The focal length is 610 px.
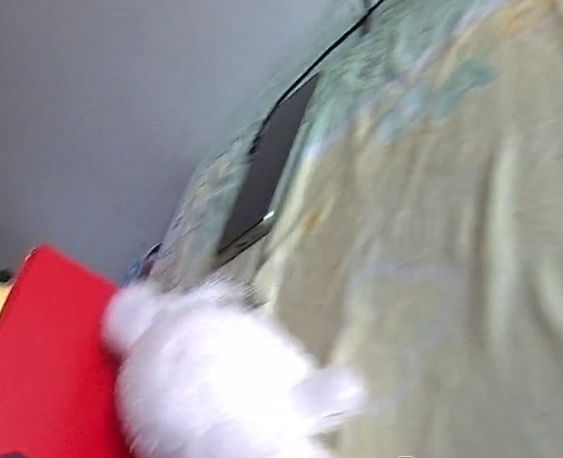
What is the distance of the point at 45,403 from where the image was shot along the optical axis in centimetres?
26.1

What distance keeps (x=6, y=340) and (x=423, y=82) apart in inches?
9.97

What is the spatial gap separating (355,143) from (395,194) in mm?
85

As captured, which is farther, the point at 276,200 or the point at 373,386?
the point at 276,200

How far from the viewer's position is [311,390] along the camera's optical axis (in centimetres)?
21.9

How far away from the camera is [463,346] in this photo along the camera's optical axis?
19.2 centimetres

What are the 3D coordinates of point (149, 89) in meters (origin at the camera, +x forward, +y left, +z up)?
(0.752, 0.168, 0.175)

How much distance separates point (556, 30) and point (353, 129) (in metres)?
0.160

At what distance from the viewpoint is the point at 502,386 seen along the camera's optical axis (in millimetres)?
166

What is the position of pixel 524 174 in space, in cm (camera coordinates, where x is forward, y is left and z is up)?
(21.3, -8.7, 2.1)

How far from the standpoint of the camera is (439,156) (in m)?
0.274

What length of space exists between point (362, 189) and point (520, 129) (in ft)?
0.354

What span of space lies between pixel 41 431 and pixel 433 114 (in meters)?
0.240

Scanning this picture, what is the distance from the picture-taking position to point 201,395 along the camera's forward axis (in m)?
0.222

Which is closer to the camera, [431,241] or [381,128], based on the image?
[431,241]

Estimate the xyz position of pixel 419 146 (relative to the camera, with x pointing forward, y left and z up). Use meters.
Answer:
(0.298, -0.066, 0.041)

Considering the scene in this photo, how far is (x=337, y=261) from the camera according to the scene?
11.93 inches

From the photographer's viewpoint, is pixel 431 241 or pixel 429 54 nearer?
pixel 431 241

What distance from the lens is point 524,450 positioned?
146 millimetres

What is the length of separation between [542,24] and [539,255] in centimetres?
13.9

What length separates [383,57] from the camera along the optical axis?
42.3 cm

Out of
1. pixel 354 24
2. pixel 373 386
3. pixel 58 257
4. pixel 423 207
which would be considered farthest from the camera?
pixel 354 24

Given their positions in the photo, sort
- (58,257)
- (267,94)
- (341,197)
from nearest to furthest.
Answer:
(58,257) < (341,197) < (267,94)
